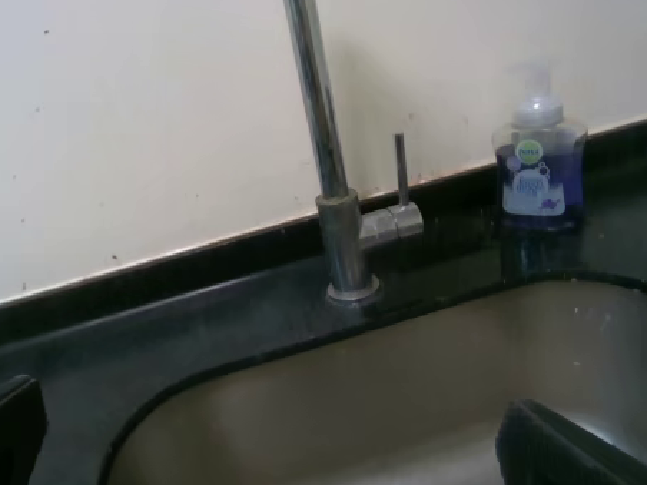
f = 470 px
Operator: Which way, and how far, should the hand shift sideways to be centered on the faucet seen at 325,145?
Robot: 4.0cm to the right.
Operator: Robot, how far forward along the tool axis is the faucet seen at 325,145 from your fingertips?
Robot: About 32.1cm.
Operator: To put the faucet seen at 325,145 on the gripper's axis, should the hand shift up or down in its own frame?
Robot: Down.
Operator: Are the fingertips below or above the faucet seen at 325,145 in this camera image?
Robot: Below.
